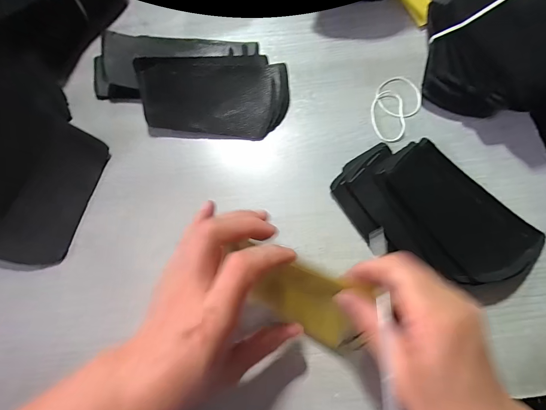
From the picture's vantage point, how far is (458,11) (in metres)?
0.31

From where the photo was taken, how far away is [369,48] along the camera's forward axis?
0.36 m

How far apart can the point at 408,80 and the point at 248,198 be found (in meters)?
0.23

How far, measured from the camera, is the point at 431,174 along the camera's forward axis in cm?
30.0

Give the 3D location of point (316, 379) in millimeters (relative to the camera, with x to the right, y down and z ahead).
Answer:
(36, 146, 251)

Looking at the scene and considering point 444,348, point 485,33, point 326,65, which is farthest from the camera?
point 326,65

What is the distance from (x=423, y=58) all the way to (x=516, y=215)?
197 millimetres

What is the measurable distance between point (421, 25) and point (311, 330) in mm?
377

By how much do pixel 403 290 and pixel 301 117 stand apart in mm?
217

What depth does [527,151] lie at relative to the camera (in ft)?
1.05

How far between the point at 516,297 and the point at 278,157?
25.6 cm

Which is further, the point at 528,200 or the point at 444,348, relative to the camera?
the point at 528,200

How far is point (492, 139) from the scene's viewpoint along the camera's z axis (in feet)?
1.07

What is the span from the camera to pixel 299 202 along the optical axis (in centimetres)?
30.5

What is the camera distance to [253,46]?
0.35 m

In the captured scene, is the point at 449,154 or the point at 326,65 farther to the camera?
the point at 326,65

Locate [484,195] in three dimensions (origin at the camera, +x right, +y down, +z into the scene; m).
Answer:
(0.210, -0.009, 0.300)

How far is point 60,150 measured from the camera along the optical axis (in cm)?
28.7

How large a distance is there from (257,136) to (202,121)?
0.201ft

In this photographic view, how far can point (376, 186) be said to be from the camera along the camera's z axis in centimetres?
29.8

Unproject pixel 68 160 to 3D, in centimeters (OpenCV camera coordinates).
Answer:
(-20.1, -4.4, 29.2)

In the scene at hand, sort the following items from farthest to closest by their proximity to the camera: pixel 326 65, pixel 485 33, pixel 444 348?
pixel 326 65 → pixel 485 33 → pixel 444 348

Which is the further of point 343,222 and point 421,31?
point 421,31
